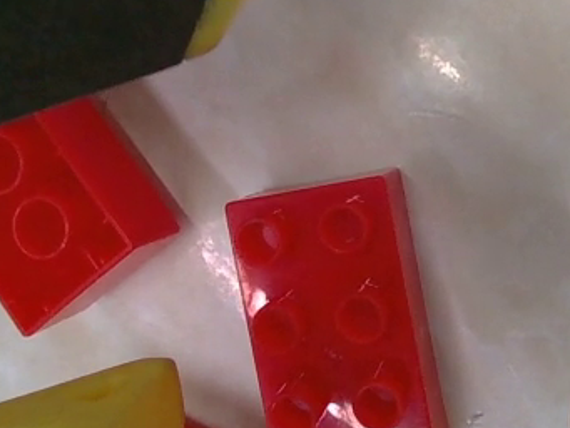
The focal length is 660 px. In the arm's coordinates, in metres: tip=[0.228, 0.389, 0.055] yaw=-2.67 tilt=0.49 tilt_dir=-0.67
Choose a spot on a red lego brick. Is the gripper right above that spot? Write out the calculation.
Red lego brick: pixel (47, 198)
Going straight down, the gripper lands at: (408, 335)
Offset right in the image ≈ -0.070 m
Offset up in the image ≈ 0.025 m
Image right, in the arm's axes = (cos(yaw), sin(yaw)) = (cos(-2.67), sin(-2.67)) = (-0.891, -0.454)
Image up, in the arm's axes = (-sin(yaw), cos(yaw)) = (0.454, -0.891)
Move = offset right · image right + offset up · image up = -0.070 · (-0.891, -0.454) + 0.025 · (0.454, -0.891) = (0.074, 0.010) m
New position = tip + move = (0.228, 0.389) + (0.074, 0.010) = (0.302, 0.399) m
Distance to move = √(0.074² + 0.010²) = 0.075 m
Lined up (within 0.02 m)? 0.075 ≥ 0.02, so no
